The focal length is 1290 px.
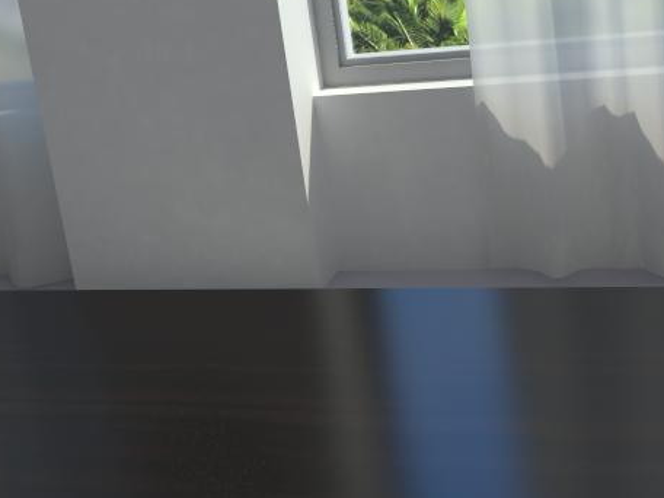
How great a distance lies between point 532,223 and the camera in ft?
10.8

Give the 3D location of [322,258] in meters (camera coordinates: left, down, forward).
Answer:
(0.03, 0.02, 3.48)

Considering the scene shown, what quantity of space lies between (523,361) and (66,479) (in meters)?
0.32

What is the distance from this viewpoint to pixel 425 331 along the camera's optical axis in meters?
0.97

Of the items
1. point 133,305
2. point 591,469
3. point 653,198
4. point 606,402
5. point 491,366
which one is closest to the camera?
point 591,469

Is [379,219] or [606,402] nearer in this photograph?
[606,402]

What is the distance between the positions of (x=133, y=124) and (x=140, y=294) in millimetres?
2389

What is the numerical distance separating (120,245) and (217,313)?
2.60 meters

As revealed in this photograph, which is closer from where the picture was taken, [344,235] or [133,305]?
[133,305]

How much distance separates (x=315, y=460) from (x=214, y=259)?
2.74 meters

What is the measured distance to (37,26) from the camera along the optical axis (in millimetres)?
3443

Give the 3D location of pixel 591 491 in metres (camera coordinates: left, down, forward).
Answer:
(-0.14, 0.13, 0.74)

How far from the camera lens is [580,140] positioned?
3178 millimetres

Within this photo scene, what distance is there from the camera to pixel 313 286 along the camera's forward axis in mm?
3465

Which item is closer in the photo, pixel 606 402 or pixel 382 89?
pixel 606 402

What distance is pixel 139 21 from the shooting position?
335 cm

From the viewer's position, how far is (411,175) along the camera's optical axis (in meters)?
3.43

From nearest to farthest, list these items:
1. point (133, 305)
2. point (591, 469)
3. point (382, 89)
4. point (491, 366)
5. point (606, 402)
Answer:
point (591, 469) → point (606, 402) → point (491, 366) → point (133, 305) → point (382, 89)

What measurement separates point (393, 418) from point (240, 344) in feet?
0.62

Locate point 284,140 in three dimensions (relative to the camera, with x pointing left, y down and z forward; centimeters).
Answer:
(12, -28, 334)

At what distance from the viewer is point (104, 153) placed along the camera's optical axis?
3521 millimetres

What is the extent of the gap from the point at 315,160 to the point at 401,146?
232 millimetres

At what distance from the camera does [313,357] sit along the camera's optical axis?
0.95 metres
